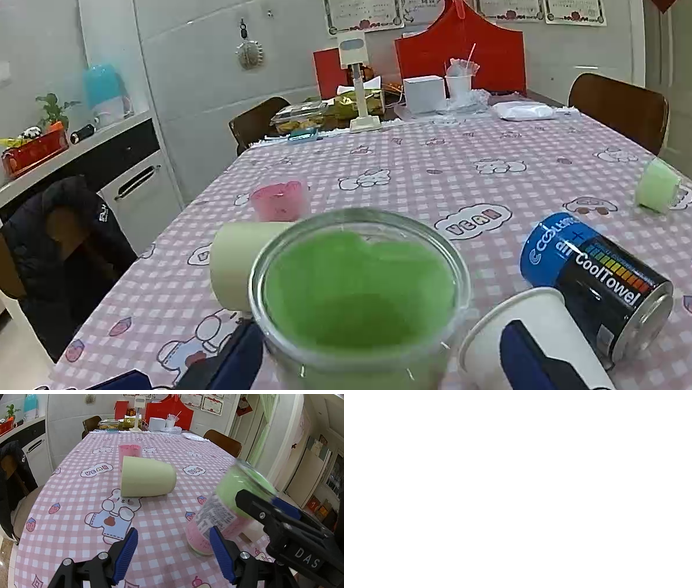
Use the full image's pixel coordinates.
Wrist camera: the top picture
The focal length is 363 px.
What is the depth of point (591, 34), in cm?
110.8
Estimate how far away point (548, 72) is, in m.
1.21
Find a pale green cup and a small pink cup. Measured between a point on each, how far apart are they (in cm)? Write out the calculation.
Pale green cup: at (236, 264), depth ≈ 26.7 cm
Small pink cup: at (280, 199), depth ≈ 36.1 cm
Offset in the image plane ≈ 5.8 cm
Depth offset = 36.1 - 26.7 = 9.4 cm
Straight-line distance = √(offset in the image plane² + depth offset²) = √(5.8² + 9.4²) = 11.0 cm
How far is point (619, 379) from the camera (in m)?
0.19
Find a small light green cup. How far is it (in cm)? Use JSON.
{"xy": [657, 185], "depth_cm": 32.7}
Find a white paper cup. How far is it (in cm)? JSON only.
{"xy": [491, 355], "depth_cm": 17.5}
